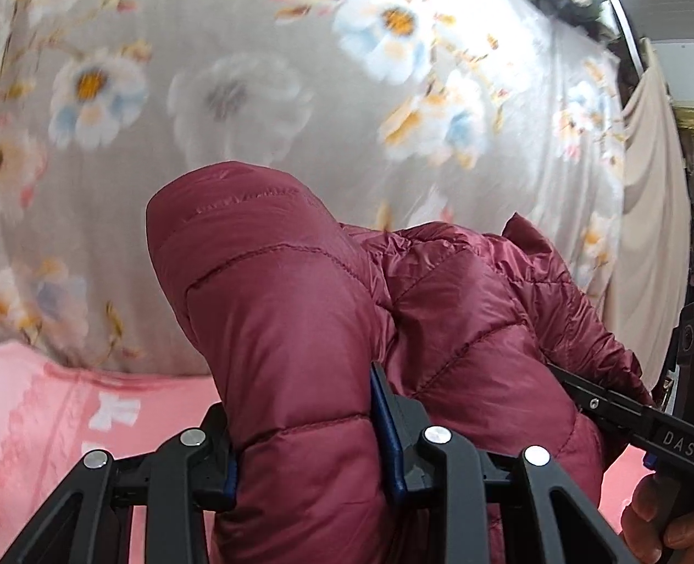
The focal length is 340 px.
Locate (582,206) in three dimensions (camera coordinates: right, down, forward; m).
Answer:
(0.725, -0.226, 0.831)

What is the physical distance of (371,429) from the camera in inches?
3.35

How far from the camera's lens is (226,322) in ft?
0.299

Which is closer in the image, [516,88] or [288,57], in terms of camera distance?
[288,57]

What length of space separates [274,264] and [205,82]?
46.2 centimetres

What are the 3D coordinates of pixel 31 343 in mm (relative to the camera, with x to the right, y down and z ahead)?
(-607, 121, 432)

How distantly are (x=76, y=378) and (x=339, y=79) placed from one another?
734mm

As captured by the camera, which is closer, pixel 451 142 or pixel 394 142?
pixel 394 142

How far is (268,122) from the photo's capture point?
0.470 meters

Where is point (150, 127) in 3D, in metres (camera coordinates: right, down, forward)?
(-0.286, -0.232, 0.401)

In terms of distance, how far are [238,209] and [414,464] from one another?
0.339ft

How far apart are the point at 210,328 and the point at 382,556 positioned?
0.271ft

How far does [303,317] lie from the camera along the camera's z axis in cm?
9.0

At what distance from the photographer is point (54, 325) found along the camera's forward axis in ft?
1.466

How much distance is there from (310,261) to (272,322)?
2.7cm

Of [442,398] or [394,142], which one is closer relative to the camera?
[442,398]

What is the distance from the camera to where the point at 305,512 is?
0.062 meters

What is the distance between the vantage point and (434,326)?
13.6cm

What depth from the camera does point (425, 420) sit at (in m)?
0.087

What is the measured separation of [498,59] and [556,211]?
45.6 centimetres

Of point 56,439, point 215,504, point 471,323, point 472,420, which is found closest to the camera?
point 215,504

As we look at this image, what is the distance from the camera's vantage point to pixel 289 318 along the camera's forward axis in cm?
8.9

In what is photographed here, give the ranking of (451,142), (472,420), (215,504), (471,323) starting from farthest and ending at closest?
(451,142) > (471,323) > (472,420) > (215,504)
